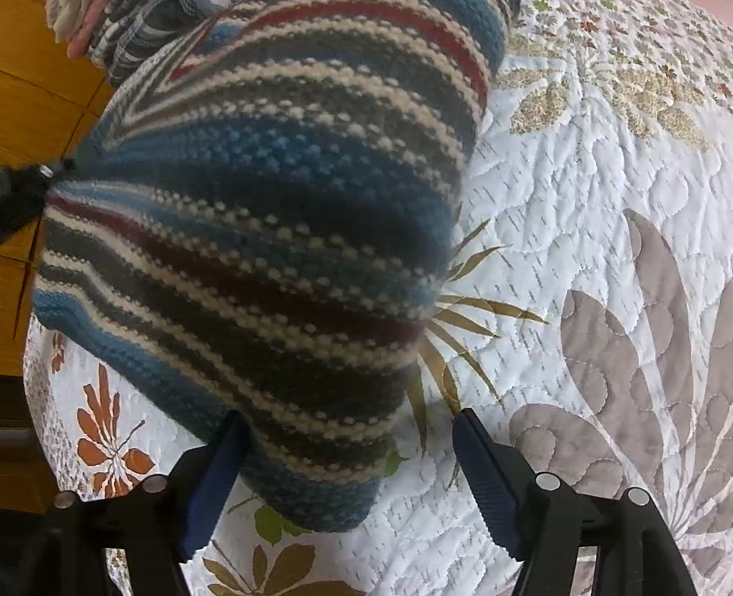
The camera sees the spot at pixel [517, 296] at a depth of 126 mm.
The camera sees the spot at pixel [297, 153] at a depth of 78 mm.
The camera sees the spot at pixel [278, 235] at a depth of 83 mm.
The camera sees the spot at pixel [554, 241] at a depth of 124 mm.
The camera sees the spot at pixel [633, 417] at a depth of 94 mm.
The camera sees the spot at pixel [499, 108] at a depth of 141 mm.
